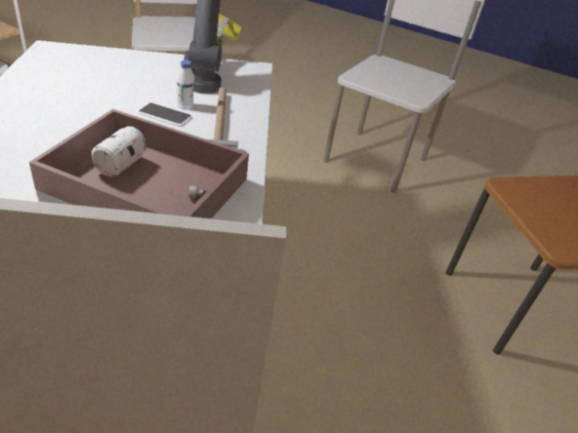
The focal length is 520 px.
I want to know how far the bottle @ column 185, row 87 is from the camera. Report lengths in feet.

4.8 feet.

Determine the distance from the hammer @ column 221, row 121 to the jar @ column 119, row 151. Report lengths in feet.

1.1 feet.

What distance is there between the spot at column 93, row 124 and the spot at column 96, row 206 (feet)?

0.9 feet.

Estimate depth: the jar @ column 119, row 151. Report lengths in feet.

3.9 feet.

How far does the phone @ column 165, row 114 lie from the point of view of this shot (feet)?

4.8 feet.

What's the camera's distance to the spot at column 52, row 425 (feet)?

2.8 feet.

